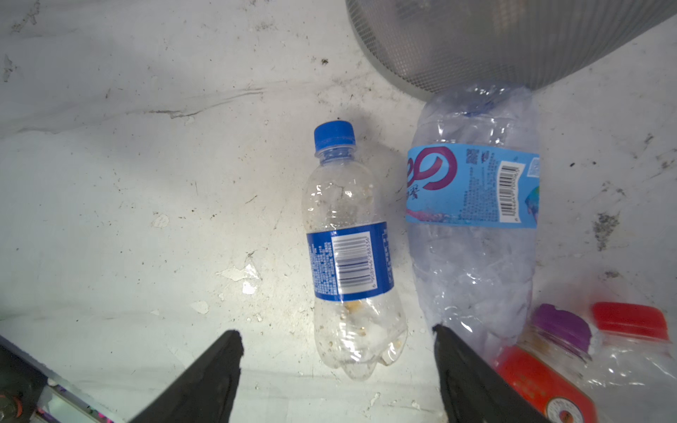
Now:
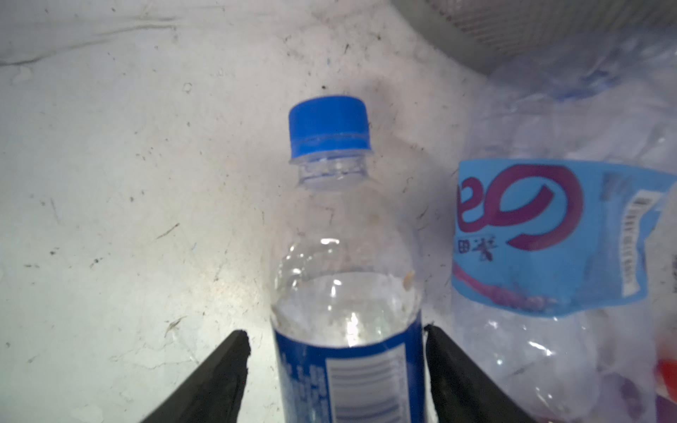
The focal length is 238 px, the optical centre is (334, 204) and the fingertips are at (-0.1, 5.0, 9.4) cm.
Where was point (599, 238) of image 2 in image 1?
[470, 183]
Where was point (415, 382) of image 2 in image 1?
[377, 255]
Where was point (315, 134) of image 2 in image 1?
[325, 138]
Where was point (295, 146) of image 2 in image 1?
[317, 146]
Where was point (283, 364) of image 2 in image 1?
[312, 248]
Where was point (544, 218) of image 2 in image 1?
[439, 173]
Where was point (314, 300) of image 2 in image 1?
[326, 211]
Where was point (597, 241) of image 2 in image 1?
[469, 184]
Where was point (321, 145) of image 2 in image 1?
[328, 143]
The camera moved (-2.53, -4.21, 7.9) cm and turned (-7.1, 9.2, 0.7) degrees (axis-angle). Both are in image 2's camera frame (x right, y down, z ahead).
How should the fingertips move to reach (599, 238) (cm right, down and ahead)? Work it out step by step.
Same point in image 1: (470, 183)
Lens distortion: small
Corrected for the turn = (470, 183) rotated by (7.1, -9.2, -0.7) degrees = (425, 154)
Disparity in x = 425 - 599 = -174 px
Pixels from centre = 425 - 334 = 91 px
Depth = (focal length * move right - pixels from centre * move ahead) / disparity = (238 * (-2.53) - 91 * 7.9) / (-174) = (-602.14 - 718.9) / (-174) = -1321.04 / (-174) = 7.6 cm
Right of the camera = (x - centre x) * depth / focal length = (599 - 334) * 7.6 / 238 = 8.5 cm
Down from the camera = (y - centre y) * depth / focal length = (238 - 204) * 7.6 / 238 = 1.1 cm
Offset = (right, down, depth) - fingertips = (8.5, 1.1, 7.6) - (-0.1, 5.0, 9.4) = (8.6, -3.9, -1.8) cm
If I closed now, would that point be between the fingertips? no
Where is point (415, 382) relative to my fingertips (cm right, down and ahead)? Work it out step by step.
Same point in image 1: (377, 255)
Lens distortion: small
Corrected for the turn = (377, 255) rotated by (7.1, -9.2, -0.7) degrees = (338, 224)
Disparity in y = 224 - 382 = -158 px
Pixels from centre = 224 - 204 = 20 px
Depth = (focal length * move down - pixels from centre * move ahead) / disparity = (238 * (-4.21) - 20 * 7.9) / (-158) = (-1001.98 - 158) / (-158) = -1159.98 / (-158) = 7.3 cm
Right of the camera ~ 2.5 cm
Down from the camera ~ 5.2 cm
Offset = (right, down, depth) - fingertips = (2.5, 5.2, 7.3) - (-0.1, 5.0, 9.4) = (2.6, 0.2, -2.1) cm
If I closed now, would that point be between the fingertips? maybe
